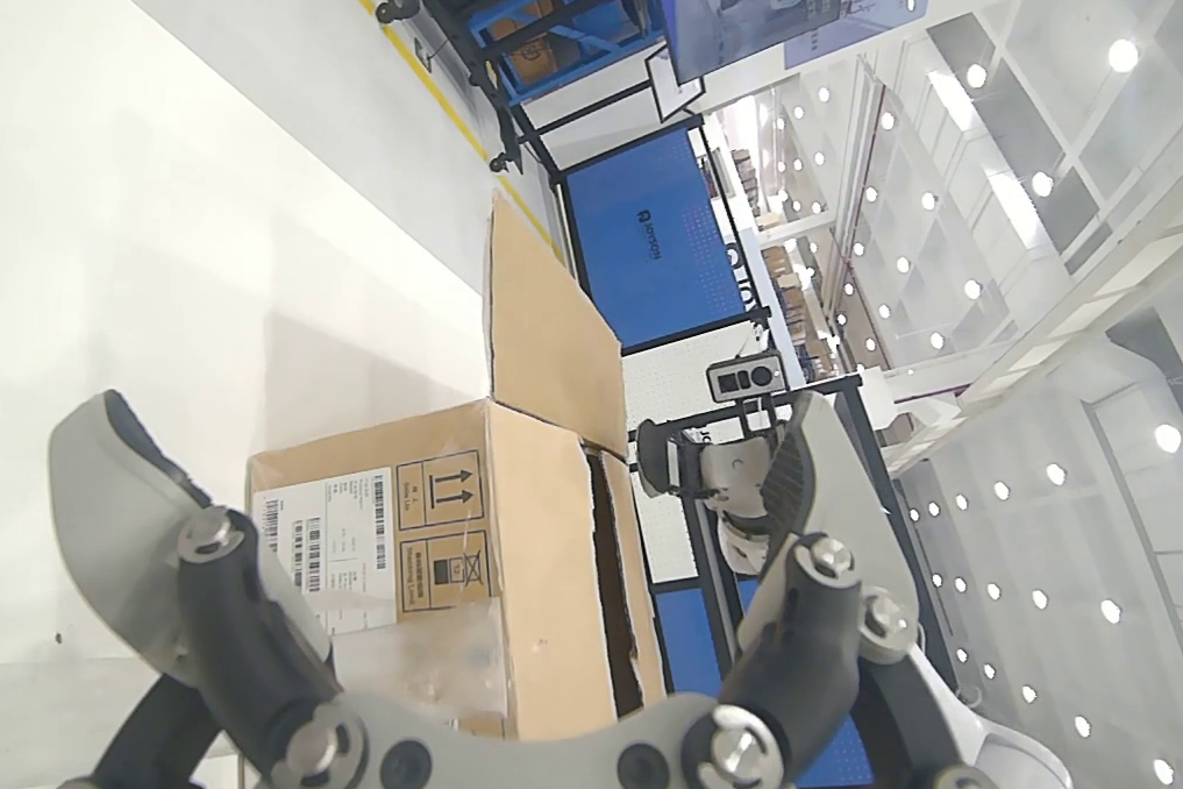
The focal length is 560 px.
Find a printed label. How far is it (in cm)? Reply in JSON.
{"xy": [325, 531], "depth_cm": 28.5}
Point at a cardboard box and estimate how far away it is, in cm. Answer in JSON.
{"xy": [506, 496], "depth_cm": 26.1}
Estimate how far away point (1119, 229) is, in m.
3.393
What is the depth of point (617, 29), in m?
3.042
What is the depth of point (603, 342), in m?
0.479
